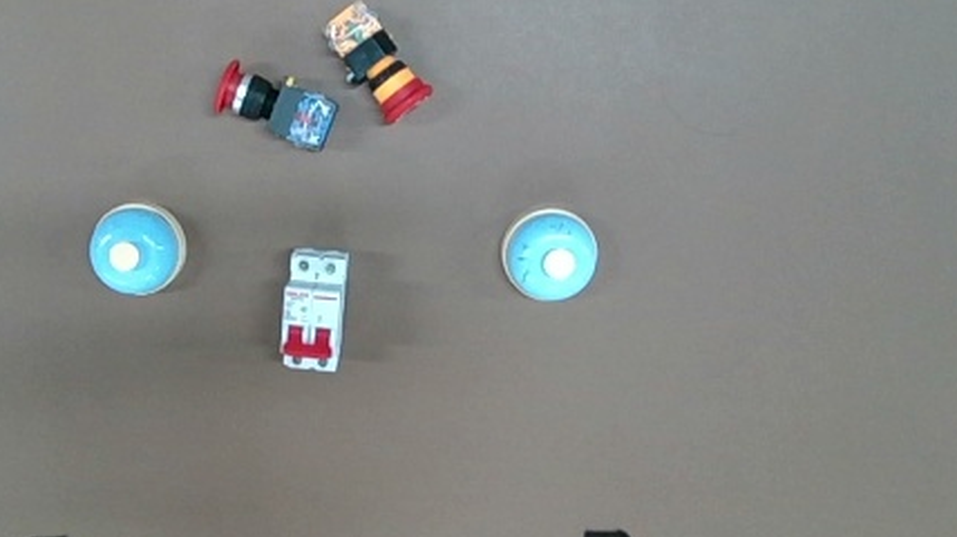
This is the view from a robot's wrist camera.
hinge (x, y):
Not in view.
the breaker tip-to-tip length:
7.8cm.
